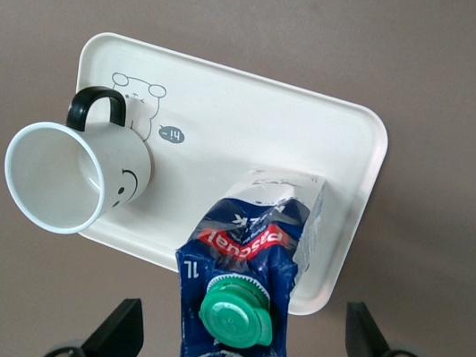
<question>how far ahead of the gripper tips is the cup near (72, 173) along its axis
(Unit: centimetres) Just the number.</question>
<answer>20.2</answer>
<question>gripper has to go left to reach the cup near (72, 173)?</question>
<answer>Yep</answer>
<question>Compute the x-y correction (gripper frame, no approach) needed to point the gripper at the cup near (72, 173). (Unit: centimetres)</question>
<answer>19.3 to the left, 4.8 up</answer>
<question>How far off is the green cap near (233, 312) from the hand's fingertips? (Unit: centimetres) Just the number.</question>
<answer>1.3</answer>
